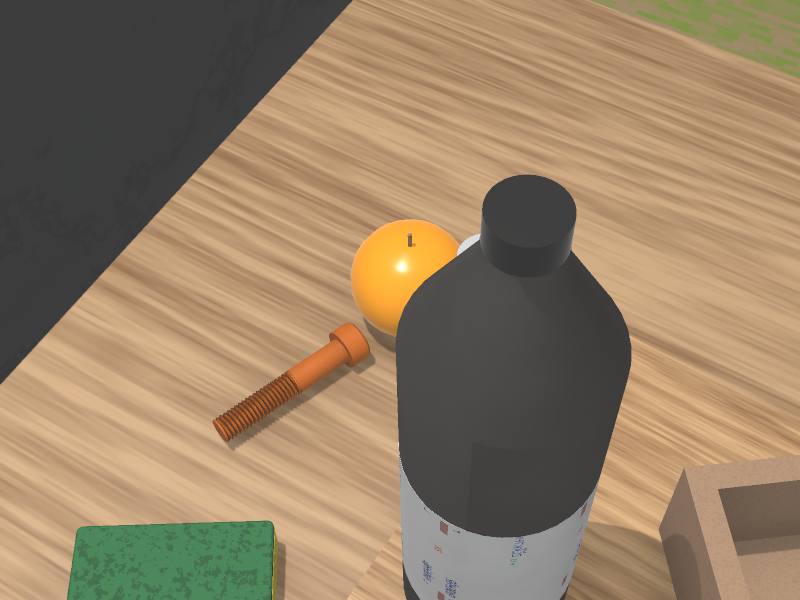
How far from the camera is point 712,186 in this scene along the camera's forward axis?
0.779 metres

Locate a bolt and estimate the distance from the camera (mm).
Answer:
(296, 380), 675 mm

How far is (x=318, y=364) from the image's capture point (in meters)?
0.680

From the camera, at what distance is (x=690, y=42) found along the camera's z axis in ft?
2.819

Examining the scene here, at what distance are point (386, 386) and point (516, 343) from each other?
312mm

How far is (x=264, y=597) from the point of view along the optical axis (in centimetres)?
59.2

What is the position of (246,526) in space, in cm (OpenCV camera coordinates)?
(-8.2, 12.1, 61.4)

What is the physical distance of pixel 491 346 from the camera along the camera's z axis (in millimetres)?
390

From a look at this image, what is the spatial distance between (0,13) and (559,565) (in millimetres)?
410

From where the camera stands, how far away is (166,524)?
616 mm

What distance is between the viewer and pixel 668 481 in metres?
0.653

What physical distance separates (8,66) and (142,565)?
0.935 feet

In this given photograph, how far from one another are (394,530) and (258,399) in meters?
0.109

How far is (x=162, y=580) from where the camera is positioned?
598mm

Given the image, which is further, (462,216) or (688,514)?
(462,216)

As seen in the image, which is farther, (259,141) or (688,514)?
(259,141)

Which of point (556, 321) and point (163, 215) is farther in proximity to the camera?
point (163, 215)

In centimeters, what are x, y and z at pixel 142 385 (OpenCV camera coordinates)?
(-15.5, 5.2, 69.6)
